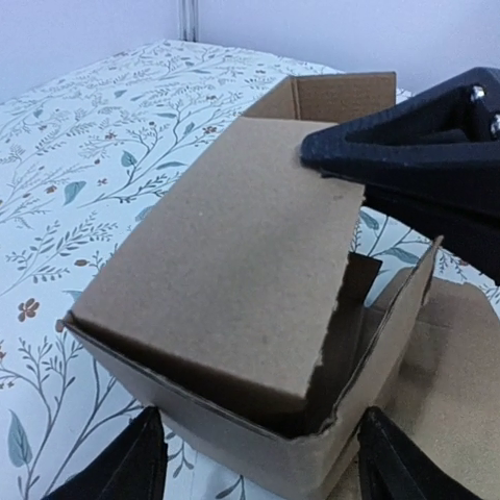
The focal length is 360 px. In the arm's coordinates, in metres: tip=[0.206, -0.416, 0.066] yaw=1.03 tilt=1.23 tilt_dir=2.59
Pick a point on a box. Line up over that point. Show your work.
Box: at (245, 333)
Spot straight below the gripper: (262, 428)
Offset right in the picture ~ -0.005 m
Offset up in the picture ~ 0.007 m
Picture right, in the arm's axes = (cos(yaw), sin(yaw)) = (cos(1.03), sin(1.03)) = (0.515, 0.857)
Picture up, in the arm's axes = (-sin(yaw), cos(yaw)) = (-0.857, 0.515)
Move = offset right * picture right + offset up * picture up = -0.005 * (0.515, 0.857) + 0.007 * (-0.857, 0.515) = (-0.009, -0.001) m
Target = tip + move = (0.206, -0.416) + (-0.009, -0.001) = (0.197, -0.417) m
Distance to move = sqrt((-0.009)**2 + (-0.001)**2) = 0.009 m
Lined up before the move (within 0.02 m)? 0.009 < 0.02, so yes
